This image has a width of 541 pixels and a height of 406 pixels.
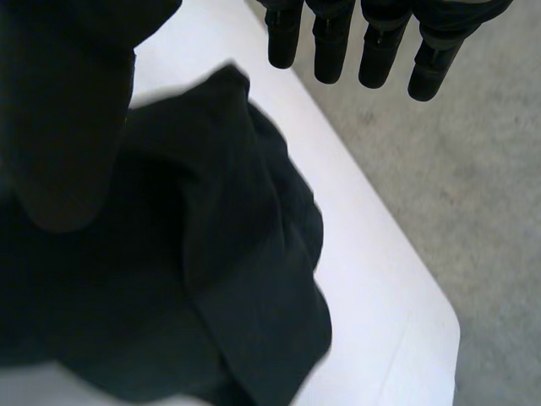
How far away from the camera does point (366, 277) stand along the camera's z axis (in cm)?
50.6

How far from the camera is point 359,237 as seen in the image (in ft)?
1.849

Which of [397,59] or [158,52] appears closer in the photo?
[158,52]

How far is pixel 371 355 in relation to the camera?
409 millimetres

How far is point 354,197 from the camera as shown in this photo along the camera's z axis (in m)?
0.622

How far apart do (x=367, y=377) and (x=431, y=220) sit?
0.370m

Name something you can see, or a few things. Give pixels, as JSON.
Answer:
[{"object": "garment", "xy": [219, 254]}]

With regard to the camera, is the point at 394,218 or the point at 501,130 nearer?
the point at 501,130

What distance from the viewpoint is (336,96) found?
2.225ft

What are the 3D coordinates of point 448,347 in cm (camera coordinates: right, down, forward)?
(31.1, 25.2, 56.7)

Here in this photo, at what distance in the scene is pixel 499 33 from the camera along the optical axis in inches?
20.08

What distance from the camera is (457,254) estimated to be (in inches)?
25.01

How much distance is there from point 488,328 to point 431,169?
1.092ft

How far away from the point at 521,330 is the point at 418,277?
21.0 centimetres

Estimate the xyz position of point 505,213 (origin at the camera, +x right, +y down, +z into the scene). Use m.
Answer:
(0.413, 0.023, 0.572)

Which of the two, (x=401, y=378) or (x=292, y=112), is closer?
(x=401, y=378)

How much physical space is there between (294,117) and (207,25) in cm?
21.4

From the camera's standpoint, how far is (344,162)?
2.137 feet
